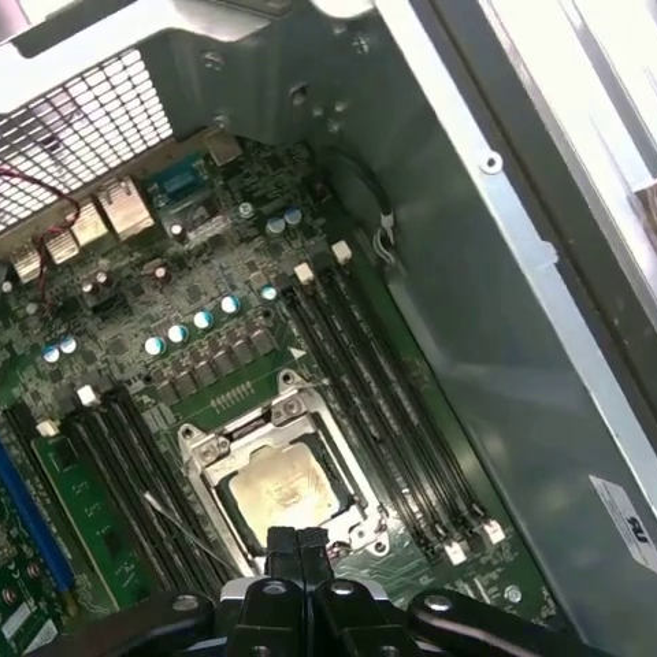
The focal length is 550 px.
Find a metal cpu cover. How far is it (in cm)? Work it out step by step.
Position in the image: (279, 466)
Endpoints: (215, 525), (352, 453)
Size in pixels = √((352 - 215)² + (525 - 453)²) = 155 px
Real size ≈ 7.5 cm
Distance = focal length × real size / size in pixels = 550 × 7.5 / 155 = 26.6 cm
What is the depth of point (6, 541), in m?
0.24
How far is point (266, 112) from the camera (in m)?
0.19
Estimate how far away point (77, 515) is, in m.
0.24
